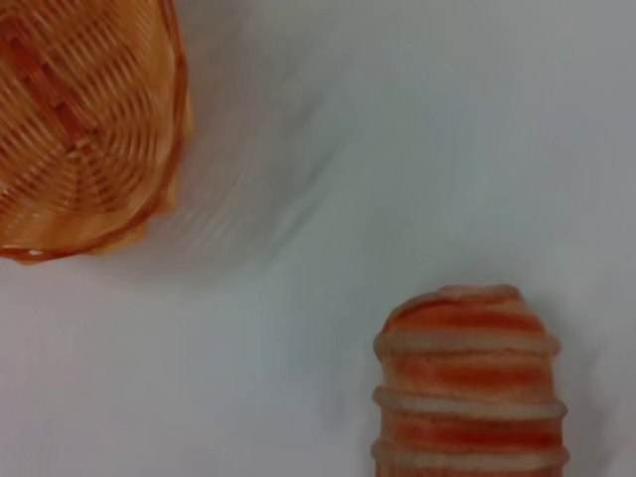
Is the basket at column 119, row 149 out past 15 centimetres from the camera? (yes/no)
yes
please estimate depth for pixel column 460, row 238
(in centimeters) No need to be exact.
24 centimetres
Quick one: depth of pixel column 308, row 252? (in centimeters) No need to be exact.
24 centimetres
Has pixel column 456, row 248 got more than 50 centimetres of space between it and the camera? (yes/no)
no
